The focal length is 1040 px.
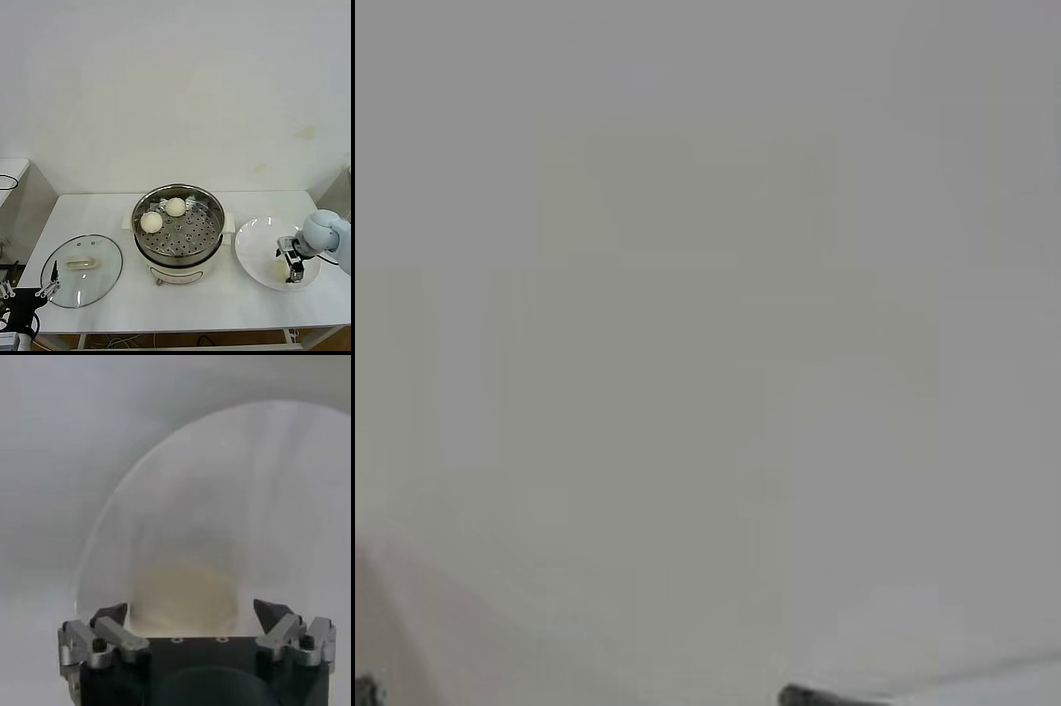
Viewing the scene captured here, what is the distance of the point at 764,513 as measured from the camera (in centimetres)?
73.7

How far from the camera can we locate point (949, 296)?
0.733 m

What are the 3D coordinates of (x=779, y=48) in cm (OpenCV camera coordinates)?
(4.3, -19.9, 72.4)

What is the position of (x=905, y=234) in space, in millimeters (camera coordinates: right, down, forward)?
(127, -77, 731)

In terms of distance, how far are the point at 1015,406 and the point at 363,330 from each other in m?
0.455

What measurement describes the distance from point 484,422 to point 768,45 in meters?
0.318

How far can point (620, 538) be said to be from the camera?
2.411 feet

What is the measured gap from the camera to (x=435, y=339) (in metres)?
0.726

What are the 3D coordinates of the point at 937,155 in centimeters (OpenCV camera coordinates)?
(14.5, -12.7, 72.9)

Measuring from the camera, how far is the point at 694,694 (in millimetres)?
740

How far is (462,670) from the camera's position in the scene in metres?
0.734

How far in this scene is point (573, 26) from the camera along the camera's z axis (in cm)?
72.1

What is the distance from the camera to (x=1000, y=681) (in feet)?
2.382

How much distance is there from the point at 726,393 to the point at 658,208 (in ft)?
0.445

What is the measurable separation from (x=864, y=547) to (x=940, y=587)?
5.9cm

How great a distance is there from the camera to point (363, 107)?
0.720 m

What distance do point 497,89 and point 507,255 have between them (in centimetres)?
11.3

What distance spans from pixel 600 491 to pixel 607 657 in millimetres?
123
